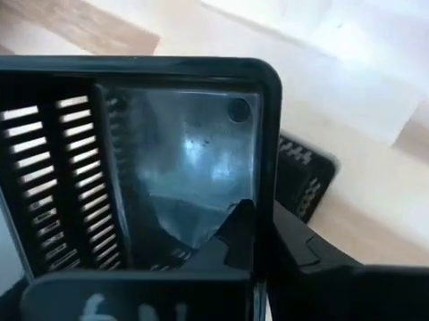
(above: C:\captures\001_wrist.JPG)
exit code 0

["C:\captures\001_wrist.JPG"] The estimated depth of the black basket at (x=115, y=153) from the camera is 6.5 inches.
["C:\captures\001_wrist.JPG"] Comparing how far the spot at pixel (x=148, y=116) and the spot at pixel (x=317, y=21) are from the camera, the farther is the spot at pixel (x=317, y=21).
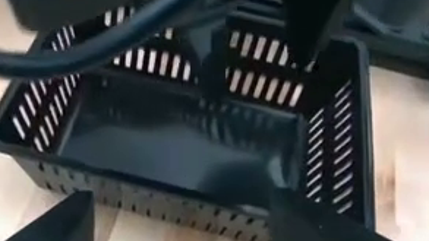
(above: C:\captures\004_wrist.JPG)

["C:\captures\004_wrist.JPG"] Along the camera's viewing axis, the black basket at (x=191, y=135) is 10.7 inches out.
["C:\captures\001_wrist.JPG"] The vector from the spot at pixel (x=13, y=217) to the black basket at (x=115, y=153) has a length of 2.2 inches.
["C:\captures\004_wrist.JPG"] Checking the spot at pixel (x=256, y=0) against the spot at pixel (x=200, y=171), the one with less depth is the spot at pixel (x=200, y=171).
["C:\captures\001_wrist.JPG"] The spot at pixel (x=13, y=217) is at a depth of 5.0 inches.
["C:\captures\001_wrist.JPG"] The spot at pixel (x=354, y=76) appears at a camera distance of 8.5 inches.
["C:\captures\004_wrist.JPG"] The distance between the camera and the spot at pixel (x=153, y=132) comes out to 10.6 inches.
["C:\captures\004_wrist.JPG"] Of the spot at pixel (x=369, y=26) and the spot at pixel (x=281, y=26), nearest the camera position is the spot at pixel (x=281, y=26).
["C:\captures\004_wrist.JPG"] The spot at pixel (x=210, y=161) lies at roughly 10.4 inches from the camera.
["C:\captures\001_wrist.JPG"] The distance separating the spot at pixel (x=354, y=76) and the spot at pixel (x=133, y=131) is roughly 6.7 inches.
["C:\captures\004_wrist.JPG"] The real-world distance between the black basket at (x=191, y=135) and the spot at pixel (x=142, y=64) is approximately 2.1 inches.
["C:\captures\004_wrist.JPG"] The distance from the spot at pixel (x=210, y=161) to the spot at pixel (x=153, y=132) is 1.4 inches.
